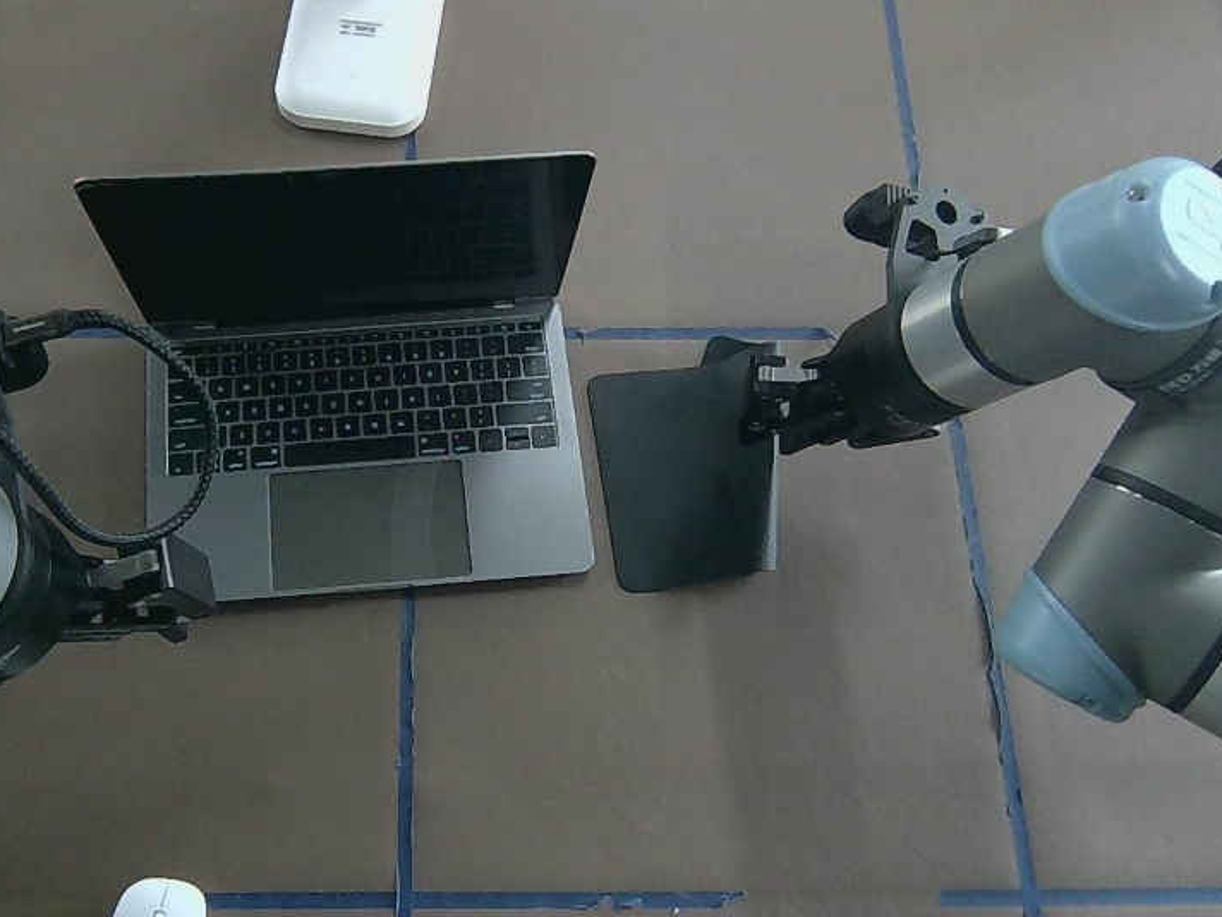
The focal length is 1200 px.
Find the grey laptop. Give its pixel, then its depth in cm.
(402, 337), 88.9 cm
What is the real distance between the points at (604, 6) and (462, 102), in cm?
15.7
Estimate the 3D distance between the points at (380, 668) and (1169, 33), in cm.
84.0
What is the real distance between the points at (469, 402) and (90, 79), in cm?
42.4
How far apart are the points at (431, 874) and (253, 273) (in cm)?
44.8
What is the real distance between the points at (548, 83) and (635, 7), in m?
0.11
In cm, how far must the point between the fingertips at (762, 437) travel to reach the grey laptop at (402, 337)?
26.9
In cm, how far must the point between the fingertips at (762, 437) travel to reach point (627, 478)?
9.8
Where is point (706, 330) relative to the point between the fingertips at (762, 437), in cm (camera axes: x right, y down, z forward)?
-2.3, -8.2, 7.3
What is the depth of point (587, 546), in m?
0.83
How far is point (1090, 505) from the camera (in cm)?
59.6
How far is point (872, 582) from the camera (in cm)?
83.2
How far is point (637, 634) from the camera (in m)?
0.82
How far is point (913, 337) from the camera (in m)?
0.63
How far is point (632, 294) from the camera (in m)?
0.91
